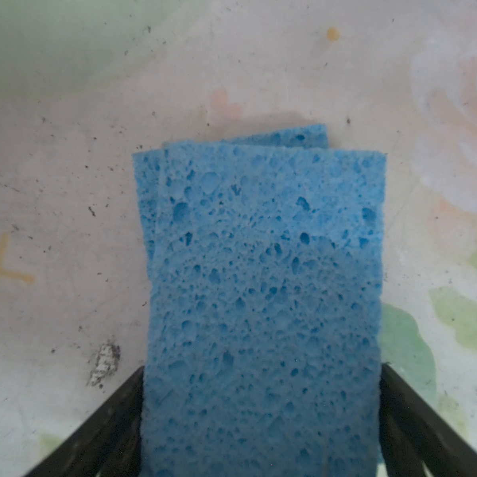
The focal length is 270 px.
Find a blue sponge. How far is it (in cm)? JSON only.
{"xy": [263, 366], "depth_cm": 8.4}
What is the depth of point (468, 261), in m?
0.12
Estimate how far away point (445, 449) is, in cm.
6.2
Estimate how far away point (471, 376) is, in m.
0.12
